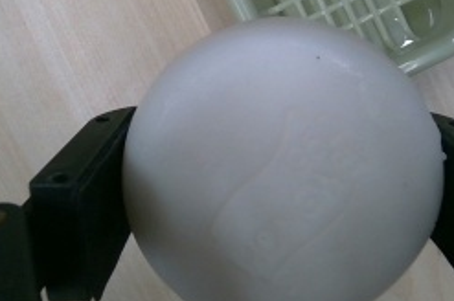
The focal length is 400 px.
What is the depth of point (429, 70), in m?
0.179
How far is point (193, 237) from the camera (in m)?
0.075
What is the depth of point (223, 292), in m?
0.075
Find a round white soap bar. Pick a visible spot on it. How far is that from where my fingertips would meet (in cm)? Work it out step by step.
Where the fingertips would meet: at (264, 125), depth ≈ 11.2 cm
Round white soap bar: at (283, 164), depth ≈ 7.0 cm
Forward = object depth − fingertip depth = 7.0 − 11.2 = -4.2 cm
Right of the fingertips ≈ 0.0 cm
Down from the fingertips ≈ 0.4 cm
Straight-line distance = √(forward² + right² + down²) = √((-4.2)² + 0.0² + 0.4²) = 4.2 cm
